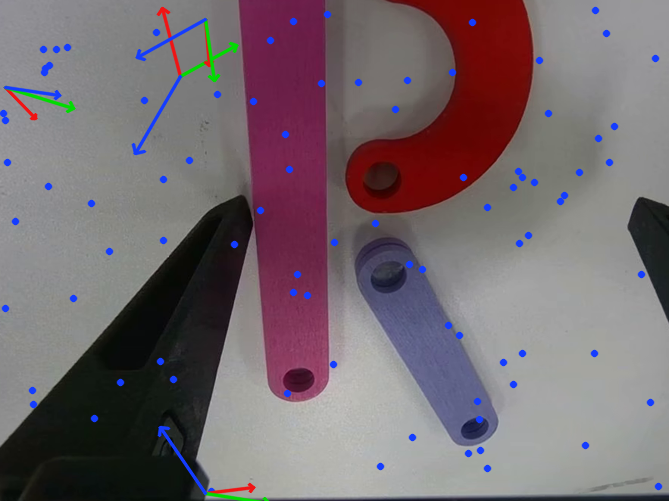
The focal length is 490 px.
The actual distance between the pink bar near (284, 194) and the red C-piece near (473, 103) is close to 0.05 metres.
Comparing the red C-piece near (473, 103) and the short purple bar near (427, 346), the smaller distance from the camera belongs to the red C-piece.
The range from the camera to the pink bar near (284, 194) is 0.12 metres.
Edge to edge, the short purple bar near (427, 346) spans 0.02 metres.
